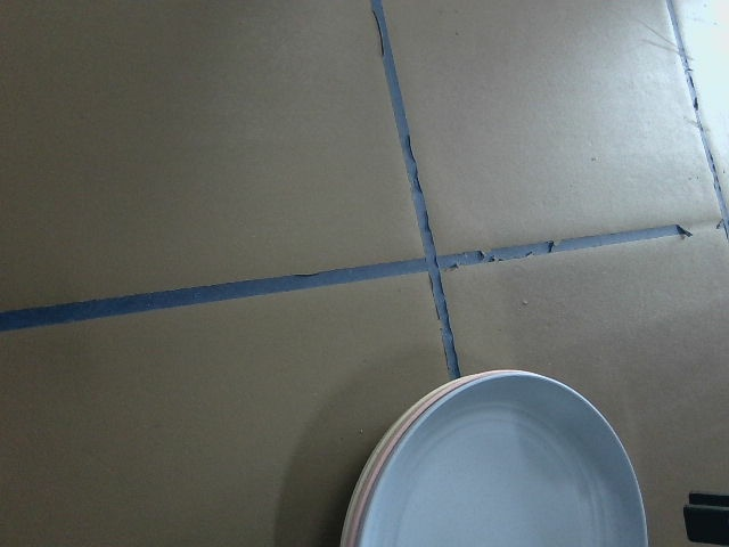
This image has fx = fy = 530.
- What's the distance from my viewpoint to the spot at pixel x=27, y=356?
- 0.265 m
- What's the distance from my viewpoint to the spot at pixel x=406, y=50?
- 0.409 m
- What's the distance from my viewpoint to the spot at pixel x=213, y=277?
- 0.313 m
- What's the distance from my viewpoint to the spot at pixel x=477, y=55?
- 0.443 m
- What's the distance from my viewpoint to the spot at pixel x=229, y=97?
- 0.337 m
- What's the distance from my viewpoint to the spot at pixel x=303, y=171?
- 0.351 m
